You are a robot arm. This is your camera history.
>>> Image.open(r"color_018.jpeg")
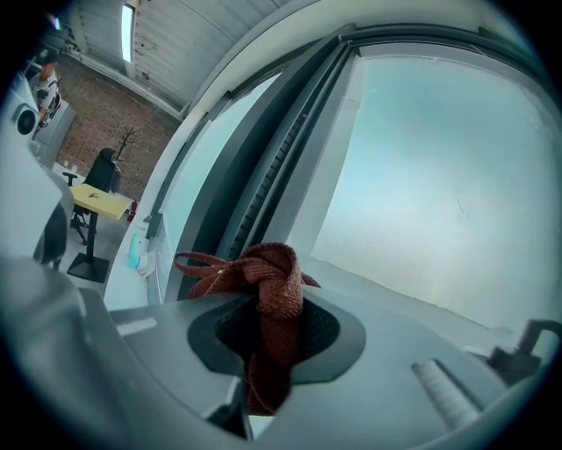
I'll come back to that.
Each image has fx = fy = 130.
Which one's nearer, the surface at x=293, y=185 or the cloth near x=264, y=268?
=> The cloth near x=264, y=268
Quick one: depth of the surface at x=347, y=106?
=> 225 mm
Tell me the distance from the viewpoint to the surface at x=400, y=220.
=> 130 mm
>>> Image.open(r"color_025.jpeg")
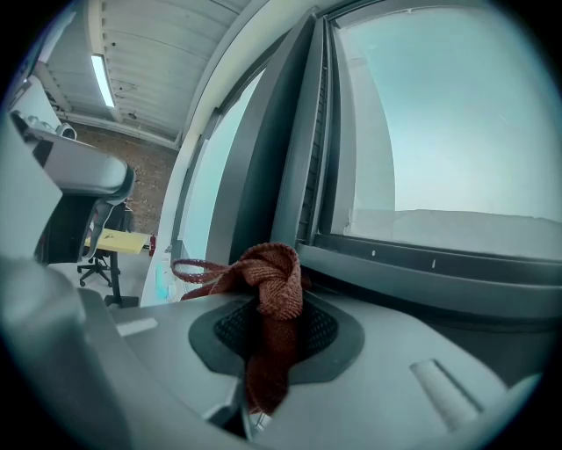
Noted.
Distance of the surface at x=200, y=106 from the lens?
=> 1403 mm
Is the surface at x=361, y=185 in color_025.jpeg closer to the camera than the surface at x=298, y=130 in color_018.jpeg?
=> Yes
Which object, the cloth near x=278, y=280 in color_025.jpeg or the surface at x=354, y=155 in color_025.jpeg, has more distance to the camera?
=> The surface at x=354, y=155 in color_025.jpeg
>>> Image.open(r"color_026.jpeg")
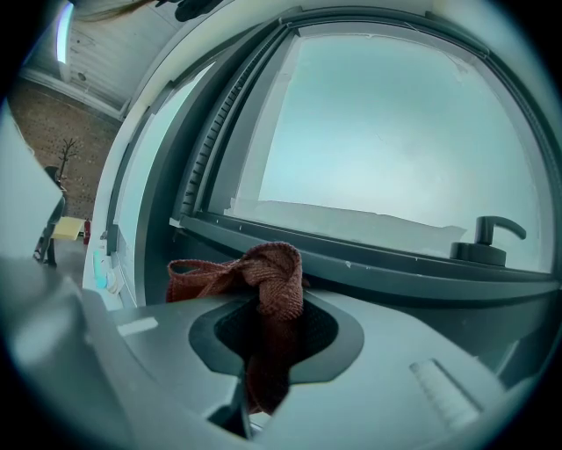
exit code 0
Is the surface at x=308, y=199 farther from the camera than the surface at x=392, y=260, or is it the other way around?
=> The surface at x=308, y=199
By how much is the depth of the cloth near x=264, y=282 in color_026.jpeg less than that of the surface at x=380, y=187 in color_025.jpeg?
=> 55 mm
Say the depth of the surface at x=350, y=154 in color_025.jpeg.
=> 143 mm
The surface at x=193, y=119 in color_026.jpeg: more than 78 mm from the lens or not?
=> Yes
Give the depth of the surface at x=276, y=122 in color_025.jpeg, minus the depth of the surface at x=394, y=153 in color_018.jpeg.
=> -32 mm
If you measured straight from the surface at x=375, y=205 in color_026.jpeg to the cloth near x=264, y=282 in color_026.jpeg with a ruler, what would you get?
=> 158 mm
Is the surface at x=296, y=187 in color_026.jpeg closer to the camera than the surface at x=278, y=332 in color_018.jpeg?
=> No
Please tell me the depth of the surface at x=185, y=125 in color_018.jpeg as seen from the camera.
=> 1749 mm
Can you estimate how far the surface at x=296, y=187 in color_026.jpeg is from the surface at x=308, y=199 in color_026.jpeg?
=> 25 mm
